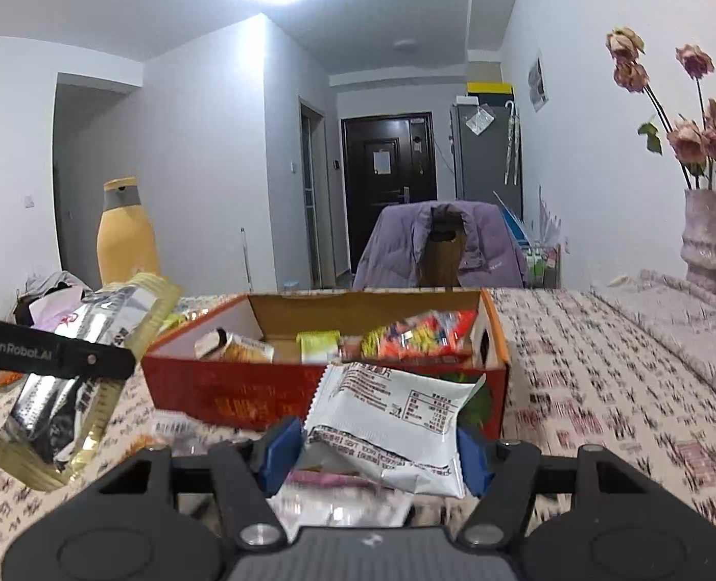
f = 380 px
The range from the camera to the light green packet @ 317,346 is 43.9 centimetres.
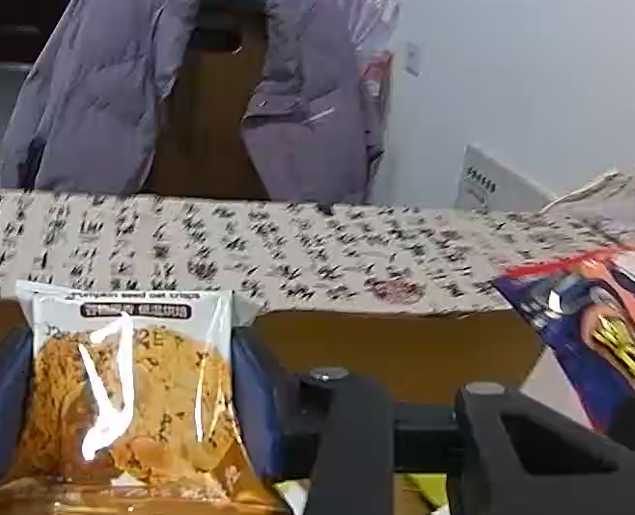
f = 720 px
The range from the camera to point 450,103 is 175.2 centimetres.
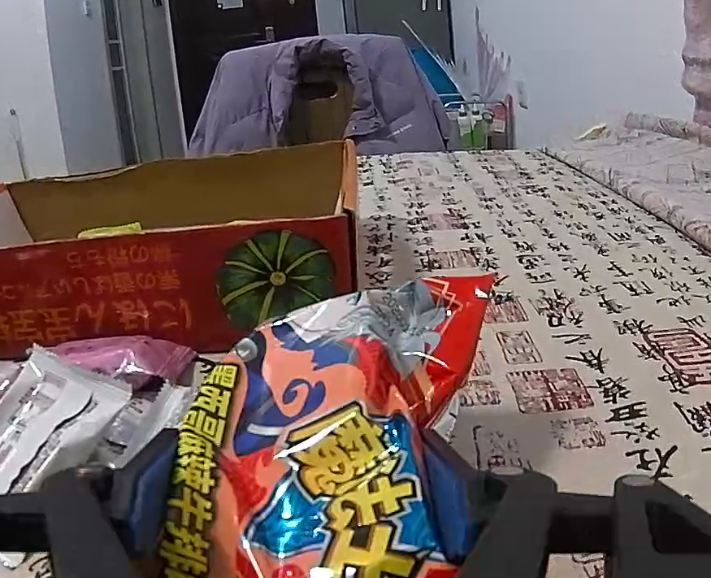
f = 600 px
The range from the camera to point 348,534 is 10.6 centimetres.
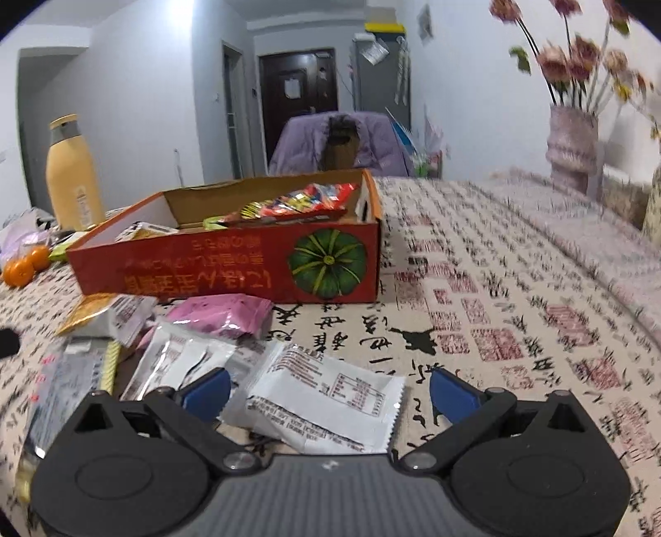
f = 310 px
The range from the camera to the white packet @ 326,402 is 13.0 centimetres.
